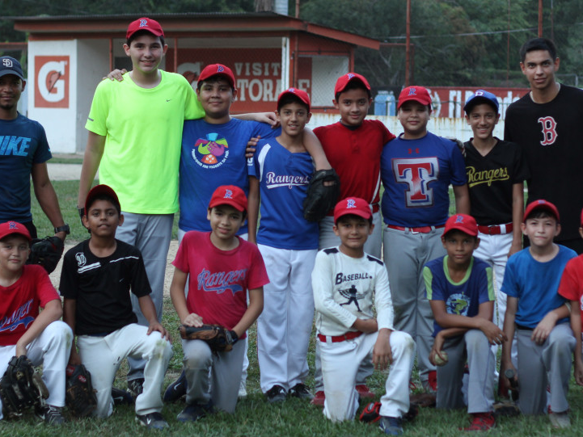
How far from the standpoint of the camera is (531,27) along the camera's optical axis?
150 feet

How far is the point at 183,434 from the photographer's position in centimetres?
427

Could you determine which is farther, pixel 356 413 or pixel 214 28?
pixel 214 28

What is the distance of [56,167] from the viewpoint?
2046 cm

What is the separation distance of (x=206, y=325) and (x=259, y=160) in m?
1.07

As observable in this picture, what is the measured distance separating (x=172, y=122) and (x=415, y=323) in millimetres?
1878

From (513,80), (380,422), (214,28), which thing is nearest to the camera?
(380,422)

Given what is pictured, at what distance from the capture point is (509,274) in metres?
4.69

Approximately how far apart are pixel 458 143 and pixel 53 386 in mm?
2678

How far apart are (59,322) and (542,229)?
104 inches

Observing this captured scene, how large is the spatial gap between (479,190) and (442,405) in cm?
128

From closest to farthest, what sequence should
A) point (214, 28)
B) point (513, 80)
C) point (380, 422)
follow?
point (380, 422) → point (214, 28) → point (513, 80)

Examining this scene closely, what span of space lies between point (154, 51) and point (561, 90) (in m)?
2.41

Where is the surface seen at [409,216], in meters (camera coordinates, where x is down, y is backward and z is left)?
(-0.01, -5.06, -0.70)

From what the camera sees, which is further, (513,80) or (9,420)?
(513,80)

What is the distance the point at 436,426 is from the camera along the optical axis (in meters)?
4.39

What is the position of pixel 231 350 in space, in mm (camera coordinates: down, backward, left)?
(724, -4681, 326)

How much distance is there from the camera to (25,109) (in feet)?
103

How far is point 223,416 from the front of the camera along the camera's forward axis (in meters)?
4.56

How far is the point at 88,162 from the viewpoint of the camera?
5.18 metres

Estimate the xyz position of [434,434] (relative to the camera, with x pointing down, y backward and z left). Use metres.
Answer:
(1.08, -4.27, -0.71)

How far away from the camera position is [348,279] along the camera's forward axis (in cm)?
472
